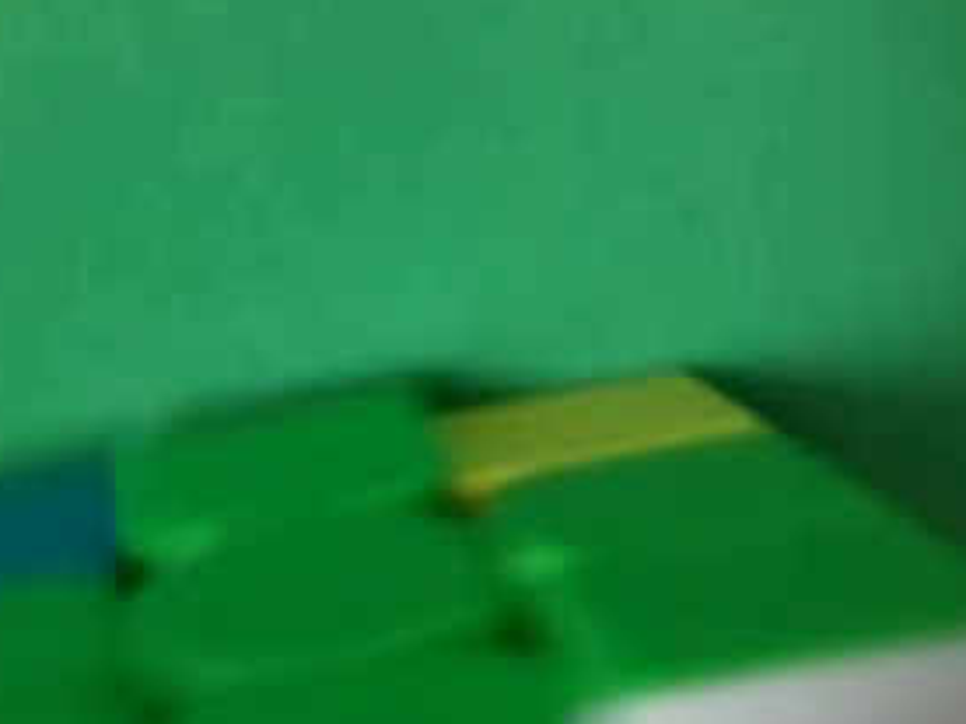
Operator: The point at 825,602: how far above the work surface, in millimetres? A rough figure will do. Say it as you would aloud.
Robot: forty-seven millimetres
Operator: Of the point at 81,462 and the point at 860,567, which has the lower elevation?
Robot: the point at 81,462
